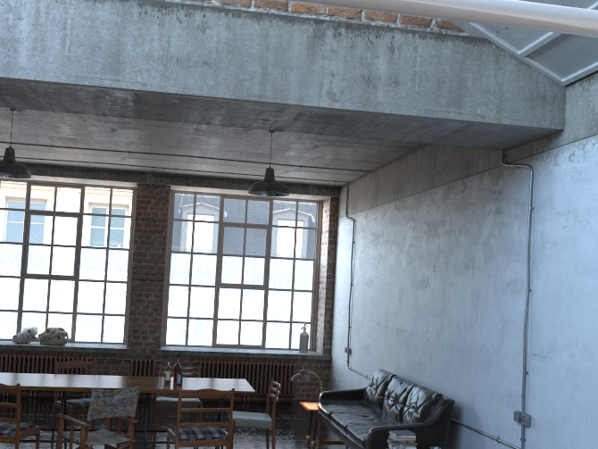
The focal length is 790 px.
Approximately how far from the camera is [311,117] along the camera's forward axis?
20.8 ft

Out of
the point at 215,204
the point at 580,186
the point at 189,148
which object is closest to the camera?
the point at 580,186

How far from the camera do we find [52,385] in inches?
330

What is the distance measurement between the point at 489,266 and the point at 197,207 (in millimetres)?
8216

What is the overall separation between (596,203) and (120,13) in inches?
146

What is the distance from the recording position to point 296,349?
1495 centimetres

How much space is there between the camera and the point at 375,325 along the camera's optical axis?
11.5 meters

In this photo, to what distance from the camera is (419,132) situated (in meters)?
6.71

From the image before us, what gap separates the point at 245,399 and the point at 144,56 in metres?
9.29

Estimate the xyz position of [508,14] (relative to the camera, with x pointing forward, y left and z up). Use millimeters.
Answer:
(2796, -740, 741)

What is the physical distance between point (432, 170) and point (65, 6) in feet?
16.5

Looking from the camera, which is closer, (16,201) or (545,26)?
(545,26)

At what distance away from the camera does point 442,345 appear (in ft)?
28.5

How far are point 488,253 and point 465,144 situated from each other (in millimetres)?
1164

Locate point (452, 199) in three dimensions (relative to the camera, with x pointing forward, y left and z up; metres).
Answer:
(8.69, -1.69, 0.27)

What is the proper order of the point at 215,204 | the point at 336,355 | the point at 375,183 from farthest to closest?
the point at 215,204 → the point at 336,355 → the point at 375,183

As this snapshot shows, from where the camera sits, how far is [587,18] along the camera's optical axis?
2841mm

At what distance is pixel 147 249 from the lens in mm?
13878

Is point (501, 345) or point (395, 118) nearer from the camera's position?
point (395, 118)

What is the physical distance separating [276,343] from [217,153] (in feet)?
15.8

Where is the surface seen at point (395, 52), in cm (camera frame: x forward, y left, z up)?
(608, -74, 132)

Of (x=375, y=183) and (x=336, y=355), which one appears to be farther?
(x=336, y=355)

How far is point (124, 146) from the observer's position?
36.9ft
